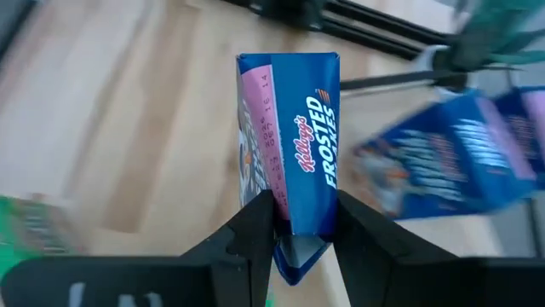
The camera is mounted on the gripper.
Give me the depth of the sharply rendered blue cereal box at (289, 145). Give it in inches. 3.6
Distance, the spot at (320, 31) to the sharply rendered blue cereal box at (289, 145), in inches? 18.6
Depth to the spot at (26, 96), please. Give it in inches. 14.3
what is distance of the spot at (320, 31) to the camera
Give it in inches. 19.7
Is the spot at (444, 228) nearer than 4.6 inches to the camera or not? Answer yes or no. No.
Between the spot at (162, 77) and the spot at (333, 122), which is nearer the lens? spot at (333, 122)
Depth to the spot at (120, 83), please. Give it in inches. 15.6
